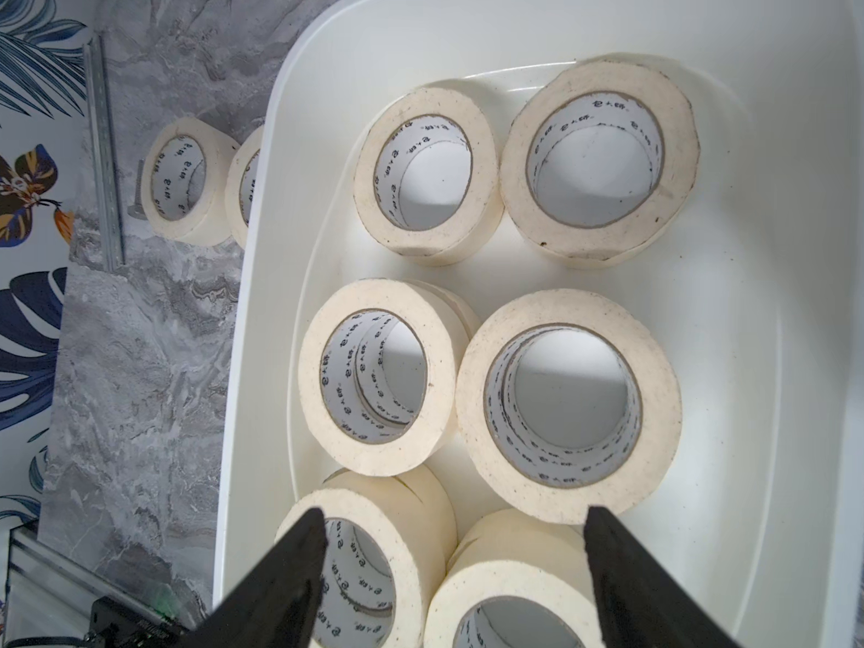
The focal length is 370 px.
Seen from the camera, to align the gripper with the roll beneath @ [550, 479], should I move the roll beneath right or left?
[A] left
[B] right
A
In the camera's view, would moving the gripper a little to the right bring it sideways nearer to the roll beneath?
[A] no
[B] yes
B
